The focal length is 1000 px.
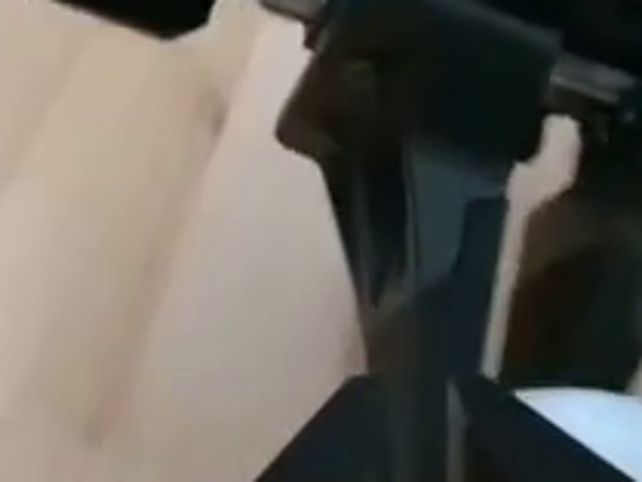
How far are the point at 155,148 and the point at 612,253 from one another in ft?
0.477

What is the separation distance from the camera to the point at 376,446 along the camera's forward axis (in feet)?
0.284

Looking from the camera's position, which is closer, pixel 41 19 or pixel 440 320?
pixel 440 320

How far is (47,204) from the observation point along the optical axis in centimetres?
25.0

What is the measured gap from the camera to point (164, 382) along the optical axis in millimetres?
224

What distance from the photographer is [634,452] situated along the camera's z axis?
123 mm

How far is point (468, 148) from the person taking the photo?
5.83 inches

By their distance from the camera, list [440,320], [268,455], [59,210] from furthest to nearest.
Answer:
[59,210]
[268,455]
[440,320]

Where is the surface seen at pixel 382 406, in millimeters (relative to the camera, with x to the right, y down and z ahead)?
(6, 16, 97)

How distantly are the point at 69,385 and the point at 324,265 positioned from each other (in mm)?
69

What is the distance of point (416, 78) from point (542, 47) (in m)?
0.018

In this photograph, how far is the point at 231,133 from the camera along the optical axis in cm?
27.5

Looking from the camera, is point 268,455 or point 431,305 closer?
point 431,305

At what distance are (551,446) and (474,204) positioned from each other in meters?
0.066

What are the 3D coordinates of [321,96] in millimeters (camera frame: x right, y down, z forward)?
(0, -24, 163)

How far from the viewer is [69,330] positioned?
228mm

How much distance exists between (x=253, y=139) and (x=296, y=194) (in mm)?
22

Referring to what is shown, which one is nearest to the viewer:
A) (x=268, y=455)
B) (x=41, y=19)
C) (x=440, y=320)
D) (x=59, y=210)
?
(x=440, y=320)

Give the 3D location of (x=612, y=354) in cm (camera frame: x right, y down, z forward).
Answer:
(4.4, 1.7, 15.1)

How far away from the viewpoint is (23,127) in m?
0.265

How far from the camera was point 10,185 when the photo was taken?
25.2 cm

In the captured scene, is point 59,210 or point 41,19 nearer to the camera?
point 59,210

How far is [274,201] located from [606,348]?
127 mm
